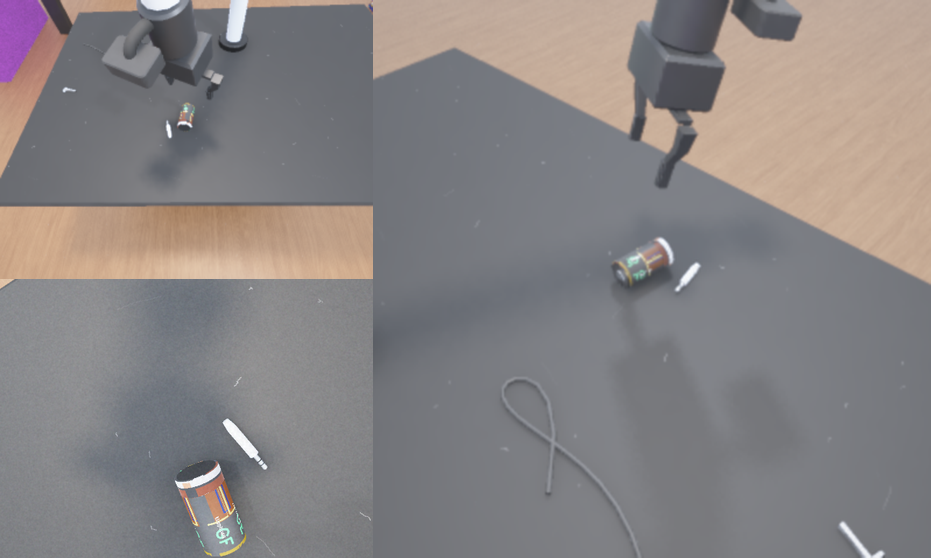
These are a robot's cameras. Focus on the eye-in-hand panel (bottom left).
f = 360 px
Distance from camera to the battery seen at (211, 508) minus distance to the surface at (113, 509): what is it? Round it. -4 centimeters.
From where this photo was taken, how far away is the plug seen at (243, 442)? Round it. 26 centimeters.
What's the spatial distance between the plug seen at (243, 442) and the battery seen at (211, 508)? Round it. 5 centimeters.
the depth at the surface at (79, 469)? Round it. 27 centimeters.
